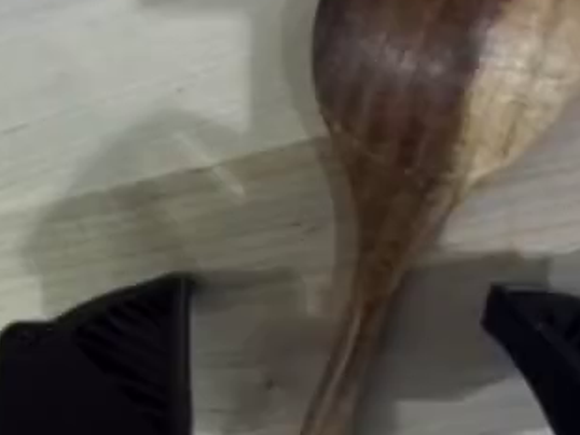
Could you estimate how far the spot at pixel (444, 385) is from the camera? 0.226 m
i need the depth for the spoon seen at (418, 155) 0.191 m
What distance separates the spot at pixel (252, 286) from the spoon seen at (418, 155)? 0.062 m
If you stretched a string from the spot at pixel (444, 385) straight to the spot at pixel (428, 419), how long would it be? 0.013 m
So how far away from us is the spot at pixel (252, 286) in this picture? 0.209 m
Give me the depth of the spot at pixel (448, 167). 0.193 m
